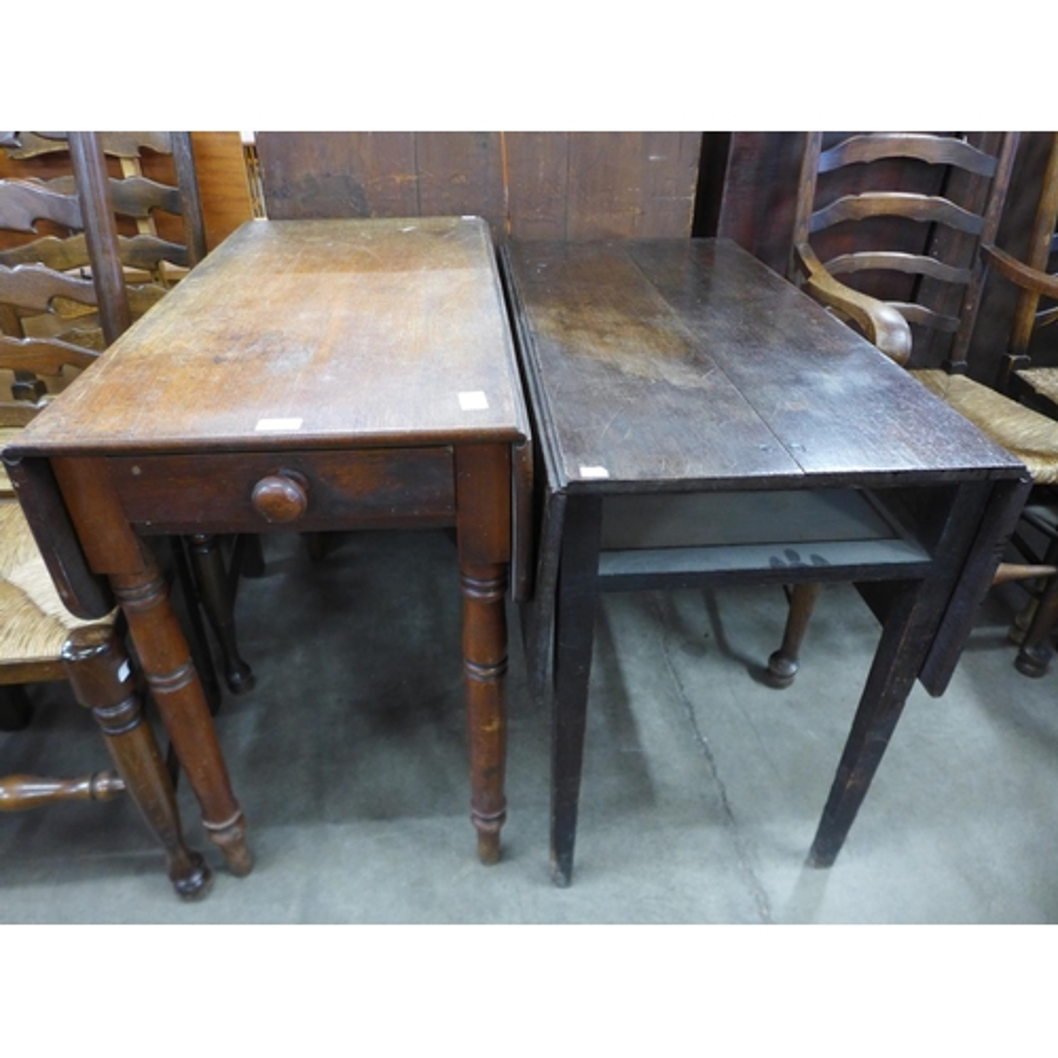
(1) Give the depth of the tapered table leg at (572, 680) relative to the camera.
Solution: 5.3ft
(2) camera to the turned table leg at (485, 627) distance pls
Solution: 5.3ft
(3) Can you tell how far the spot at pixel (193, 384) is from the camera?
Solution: 4.9ft
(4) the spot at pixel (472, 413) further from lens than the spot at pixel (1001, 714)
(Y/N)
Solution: N
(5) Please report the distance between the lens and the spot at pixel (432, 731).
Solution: 7.4ft
